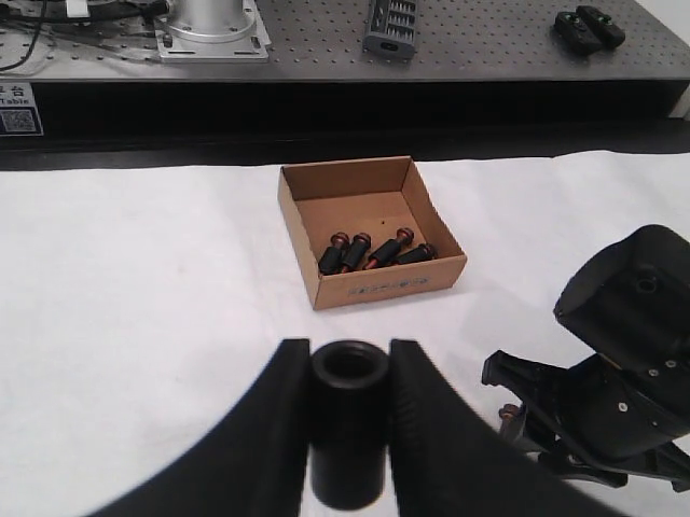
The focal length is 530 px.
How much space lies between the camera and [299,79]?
2.156 ft

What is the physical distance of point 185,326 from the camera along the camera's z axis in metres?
0.466

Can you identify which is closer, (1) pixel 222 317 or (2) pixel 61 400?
(2) pixel 61 400

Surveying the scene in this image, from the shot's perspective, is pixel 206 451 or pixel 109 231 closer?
pixel 206 451

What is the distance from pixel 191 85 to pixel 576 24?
25.16 inches

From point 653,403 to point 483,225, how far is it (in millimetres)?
340

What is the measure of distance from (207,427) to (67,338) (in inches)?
5.46

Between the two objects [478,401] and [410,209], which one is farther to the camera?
[410,209]

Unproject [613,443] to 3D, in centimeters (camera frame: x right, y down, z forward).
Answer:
(16.2, 12.5, 32.4)

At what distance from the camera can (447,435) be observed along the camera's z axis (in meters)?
0.078

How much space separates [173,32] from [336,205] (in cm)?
29.2

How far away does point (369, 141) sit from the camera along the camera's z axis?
2.292ft

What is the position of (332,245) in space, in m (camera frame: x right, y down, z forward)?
(-0.014, 0.010, 0.546)

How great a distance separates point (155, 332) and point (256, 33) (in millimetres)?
416

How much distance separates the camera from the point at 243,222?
55.5 cm

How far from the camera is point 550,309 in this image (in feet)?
1.829

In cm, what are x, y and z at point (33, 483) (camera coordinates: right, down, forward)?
(-21.4, 17.0, 36.8)

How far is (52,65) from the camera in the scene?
58.1 centimetres

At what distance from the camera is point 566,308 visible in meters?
0.310

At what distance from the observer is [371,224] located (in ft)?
1.910

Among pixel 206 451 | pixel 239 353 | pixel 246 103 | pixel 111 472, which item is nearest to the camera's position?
pixel 206 451

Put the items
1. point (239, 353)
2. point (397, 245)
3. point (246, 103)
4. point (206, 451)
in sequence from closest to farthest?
point (206, 451) < point (239, 353) < point (397, 245) < point (246, 103)

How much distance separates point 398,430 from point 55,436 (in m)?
0.379
